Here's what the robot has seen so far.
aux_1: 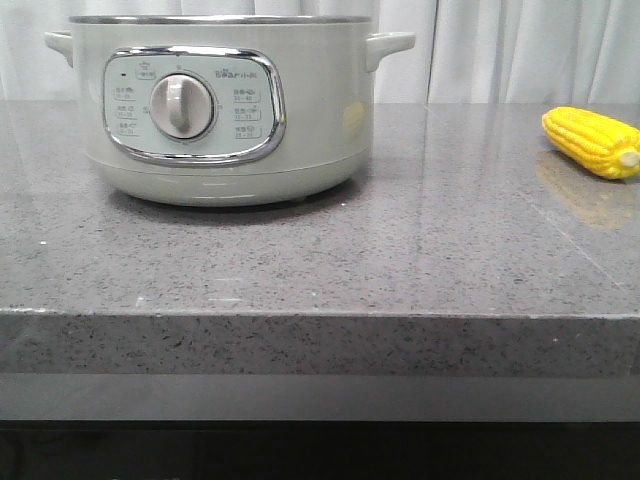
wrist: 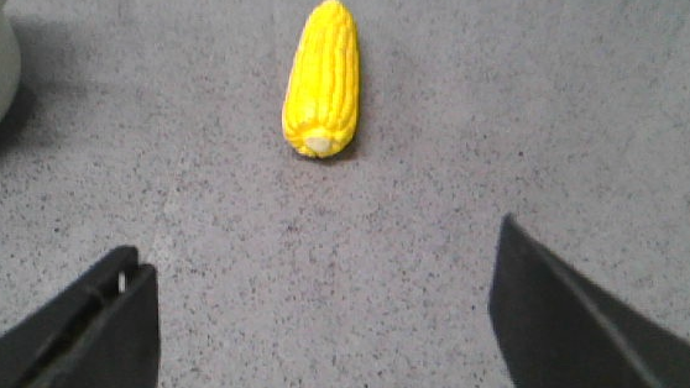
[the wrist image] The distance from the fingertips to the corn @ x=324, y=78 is 12 inches.
